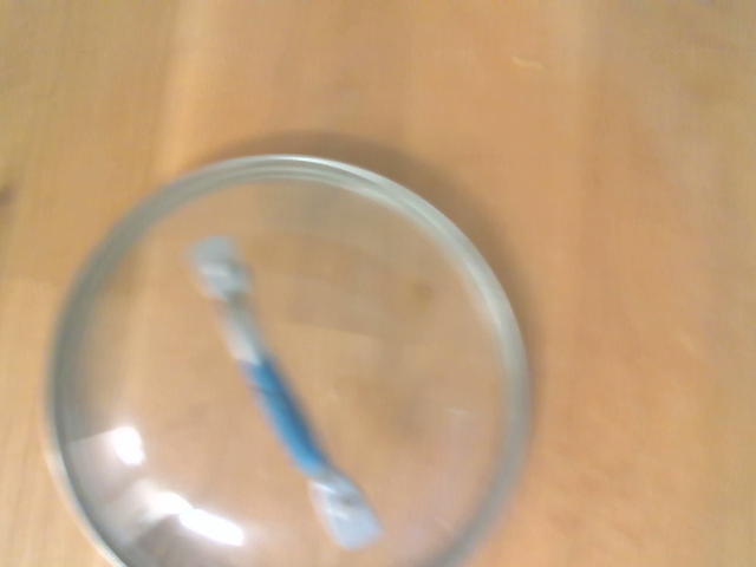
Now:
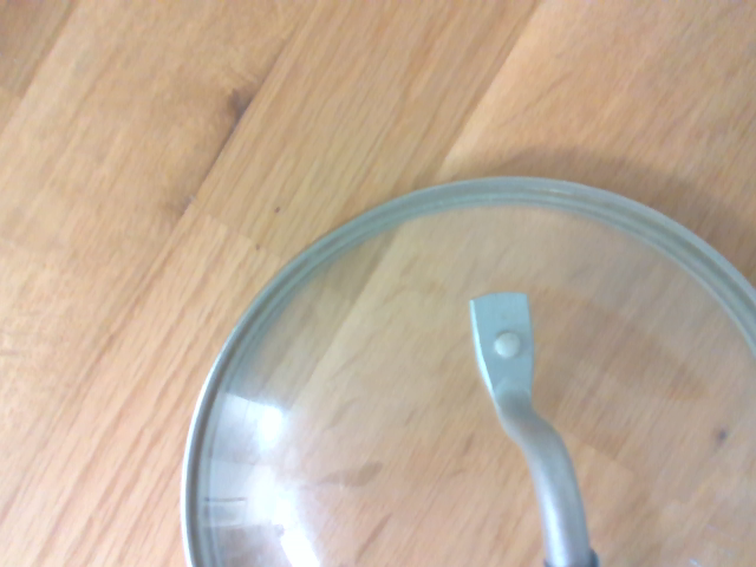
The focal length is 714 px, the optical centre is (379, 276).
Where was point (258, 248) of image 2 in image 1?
[56, 286]
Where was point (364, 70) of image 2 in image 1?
[88, 140]
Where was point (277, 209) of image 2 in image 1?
[60, 254]
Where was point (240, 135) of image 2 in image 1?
[17, 214]
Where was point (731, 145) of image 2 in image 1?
[352, 97]
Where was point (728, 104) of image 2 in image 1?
[339, 73]
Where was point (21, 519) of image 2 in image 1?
out of view
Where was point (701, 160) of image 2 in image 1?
[335, 114]
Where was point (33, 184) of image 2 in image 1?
out of view
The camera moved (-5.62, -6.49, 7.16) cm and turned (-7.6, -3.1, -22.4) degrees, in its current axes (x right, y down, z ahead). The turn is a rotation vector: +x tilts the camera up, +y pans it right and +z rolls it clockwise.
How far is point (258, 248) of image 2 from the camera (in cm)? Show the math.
In image 1: (56, 286)
Lens distortion: small
With the camera's turn undone = (56, 286) rotated by (7.6, 3.1, 22.4) degrees = (134, 78)
Shift in y = 78 - 248 = -170 px
Pixels from centre = 78 - 276 = -198 px
Depth = (focal length × move down - pixels from centre × move ahead) / shift = (714 × (-6.49) - (-198) × 7.16) / (-170) = (-4633.86 - (-1417.68)) / (-170) = -3216.18 / (-170) = 18.9 cm
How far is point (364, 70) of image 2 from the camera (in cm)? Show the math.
In image 1: (88, 140)
Lens distortion: small
With the camera's turn undone = (88, 140) rotated by (7.6, 3.1, 22.4) degrees = (213, -53)
Shift in x = 213 - 364 = -151 px
Pixels from centre = 213 - 379 = -166 px
Depth = (focal length × move right - pixels from centre × move ahead) / shift = (714 × (-5.62) - (-166) × 7.16) / (-151) = (-4012.68 - (-1188.56)) / (-151) = -2824.12 / (-151) = 18.7 cm
